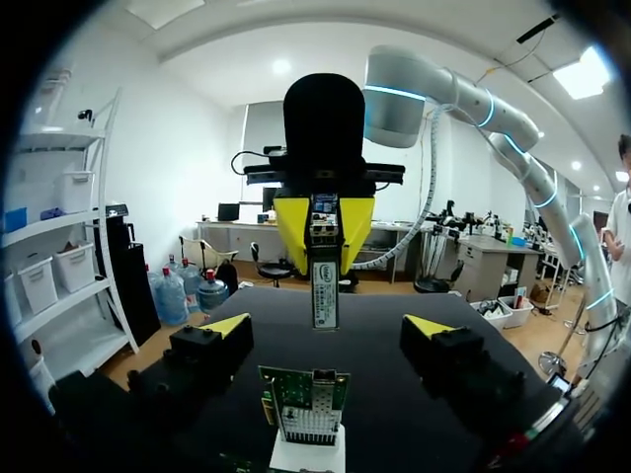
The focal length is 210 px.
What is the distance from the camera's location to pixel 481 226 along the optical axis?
2.159 meters

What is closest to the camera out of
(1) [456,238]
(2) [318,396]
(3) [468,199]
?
(2) [318,396]

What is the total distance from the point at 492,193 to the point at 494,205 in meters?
0.217

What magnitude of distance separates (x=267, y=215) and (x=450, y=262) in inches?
87.44

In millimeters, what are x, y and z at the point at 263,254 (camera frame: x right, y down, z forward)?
(-795, 267, 3081)

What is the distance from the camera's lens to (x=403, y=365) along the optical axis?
28.3cm

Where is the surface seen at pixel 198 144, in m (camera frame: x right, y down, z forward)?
(-1.535, -1.202, 2.220)

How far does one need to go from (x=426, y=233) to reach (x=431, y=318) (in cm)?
220.8

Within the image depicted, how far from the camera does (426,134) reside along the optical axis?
100.70 inches

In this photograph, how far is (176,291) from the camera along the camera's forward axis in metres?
1.364

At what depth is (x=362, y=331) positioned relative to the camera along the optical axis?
39.8cm

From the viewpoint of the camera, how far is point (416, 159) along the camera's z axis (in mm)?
2666

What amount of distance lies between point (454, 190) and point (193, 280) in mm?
3391

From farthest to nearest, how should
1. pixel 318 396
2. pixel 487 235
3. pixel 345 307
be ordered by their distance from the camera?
pixel 487 235, pixel 345 307, pixel 318 396

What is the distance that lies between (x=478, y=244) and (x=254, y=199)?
9.704ft

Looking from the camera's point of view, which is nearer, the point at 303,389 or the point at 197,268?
the point at 303,389

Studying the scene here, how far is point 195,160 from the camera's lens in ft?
7.241

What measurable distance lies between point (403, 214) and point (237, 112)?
3.088 metres

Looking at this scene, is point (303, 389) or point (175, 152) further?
point (175, 152)

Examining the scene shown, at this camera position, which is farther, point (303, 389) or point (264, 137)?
point (264, 137)

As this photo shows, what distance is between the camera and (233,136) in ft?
9.461

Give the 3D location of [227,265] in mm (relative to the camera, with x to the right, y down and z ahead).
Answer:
(-870, 278, 1913)

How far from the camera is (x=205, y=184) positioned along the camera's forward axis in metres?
2.529
